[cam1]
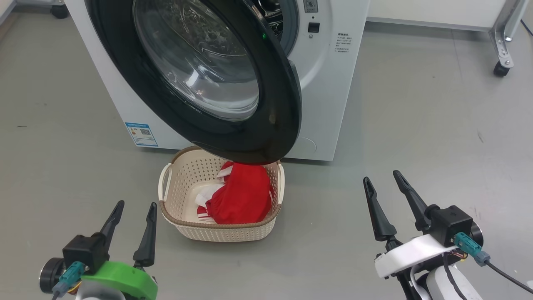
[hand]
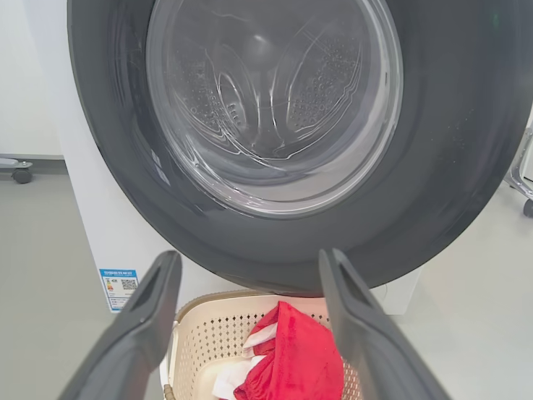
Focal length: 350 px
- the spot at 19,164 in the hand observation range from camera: 107 cm
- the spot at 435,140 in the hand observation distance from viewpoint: 34 cm
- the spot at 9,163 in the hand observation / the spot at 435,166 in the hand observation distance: 121 cm
